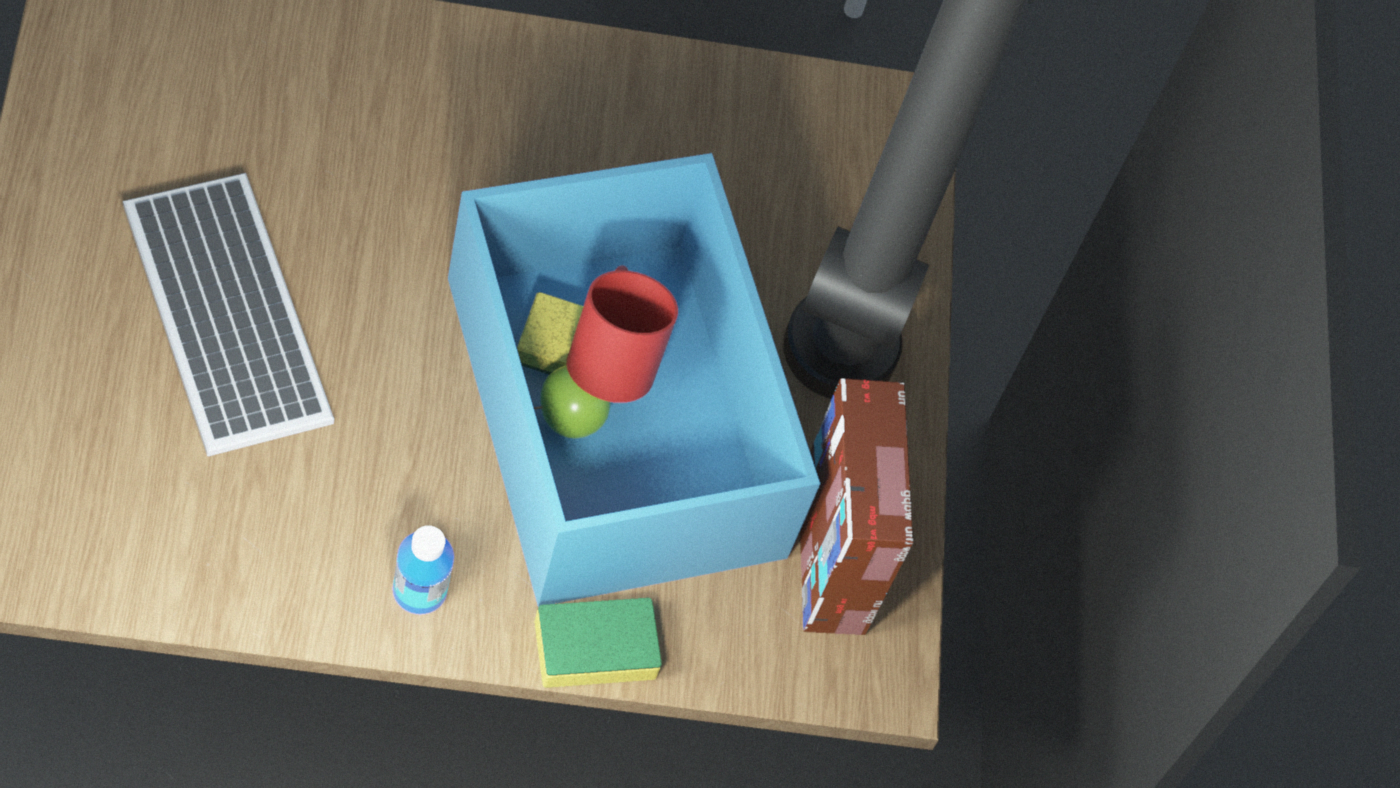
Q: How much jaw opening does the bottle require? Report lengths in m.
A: Close to 0.05 metres.
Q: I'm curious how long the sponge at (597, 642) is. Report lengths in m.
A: Roughly 0.12 metres.
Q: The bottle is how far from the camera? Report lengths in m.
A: Estimated at 2.78 metres.
